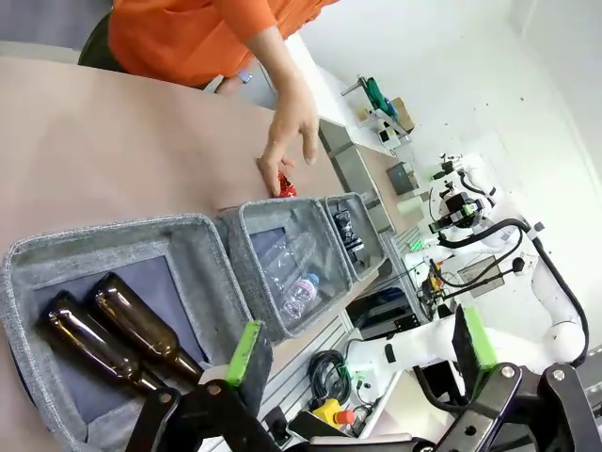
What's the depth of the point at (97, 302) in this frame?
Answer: approx. 31.7 cm
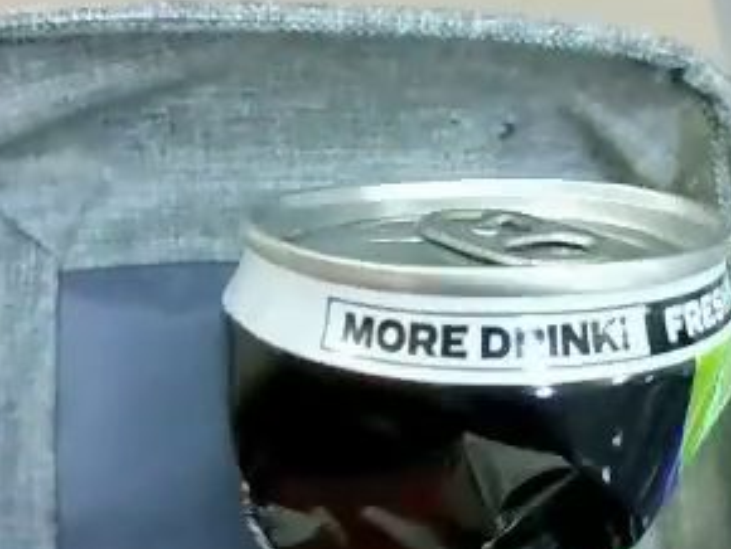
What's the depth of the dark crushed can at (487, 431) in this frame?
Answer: approx. 9.0 cm
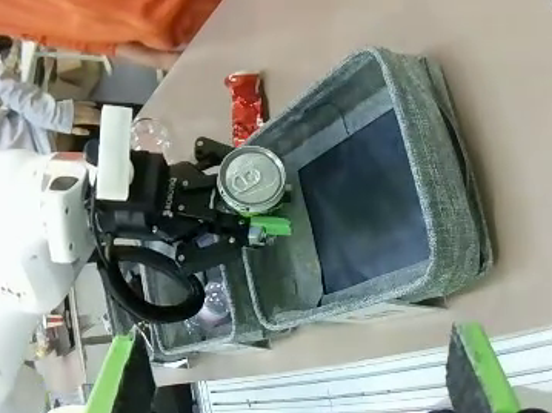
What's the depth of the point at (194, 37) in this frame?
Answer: approx. 96.7 cm
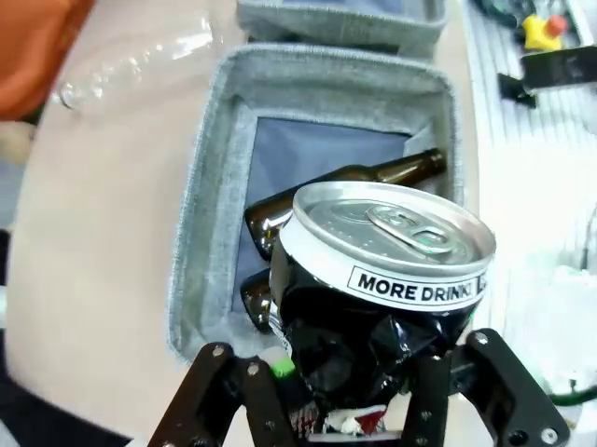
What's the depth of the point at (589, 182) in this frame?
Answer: approx. 45.9 cm
